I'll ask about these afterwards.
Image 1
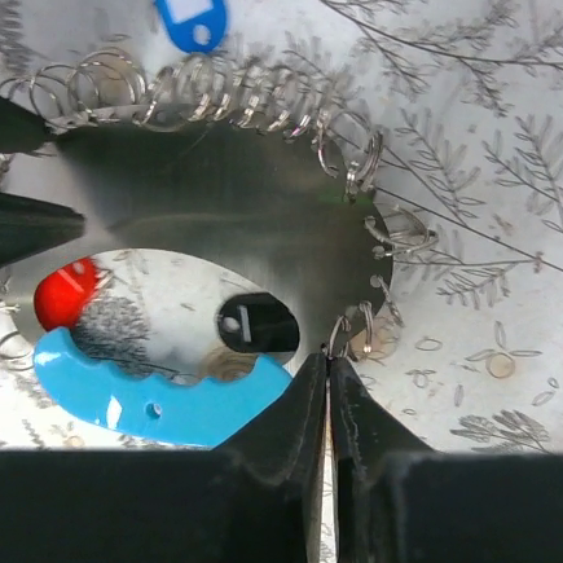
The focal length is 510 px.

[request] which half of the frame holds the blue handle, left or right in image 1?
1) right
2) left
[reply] 2
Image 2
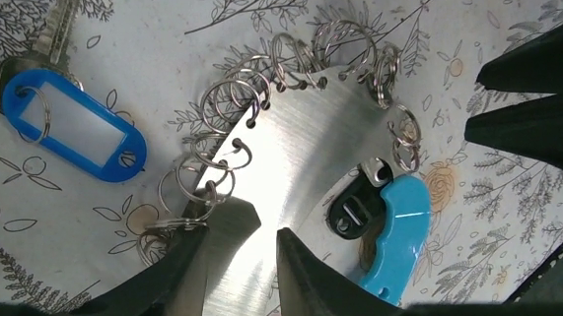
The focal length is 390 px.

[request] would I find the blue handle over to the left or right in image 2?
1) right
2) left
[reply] 1
